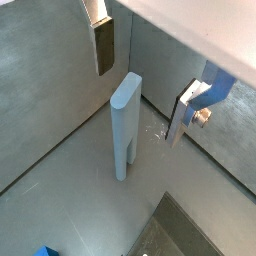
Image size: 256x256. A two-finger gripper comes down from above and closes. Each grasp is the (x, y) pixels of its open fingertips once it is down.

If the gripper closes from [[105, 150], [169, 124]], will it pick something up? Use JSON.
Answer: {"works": false, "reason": "slips"}

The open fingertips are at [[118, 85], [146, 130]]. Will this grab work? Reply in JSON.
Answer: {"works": true}

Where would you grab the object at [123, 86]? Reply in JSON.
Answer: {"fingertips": [[104, 111], [148, 107]]}

